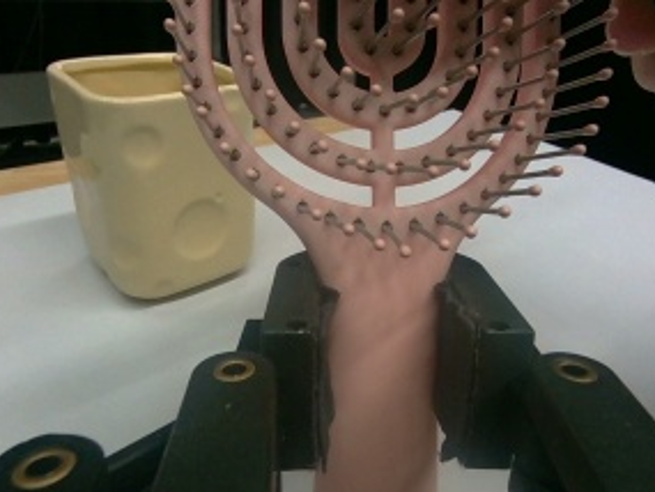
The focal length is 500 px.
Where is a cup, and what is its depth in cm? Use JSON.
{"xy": [164, 210], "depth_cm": 23.7}
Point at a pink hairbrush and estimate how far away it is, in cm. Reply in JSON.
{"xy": [380, 247], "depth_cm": 8.7}
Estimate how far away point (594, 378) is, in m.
0.071
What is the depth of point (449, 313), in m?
0.088
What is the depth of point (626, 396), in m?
0.066
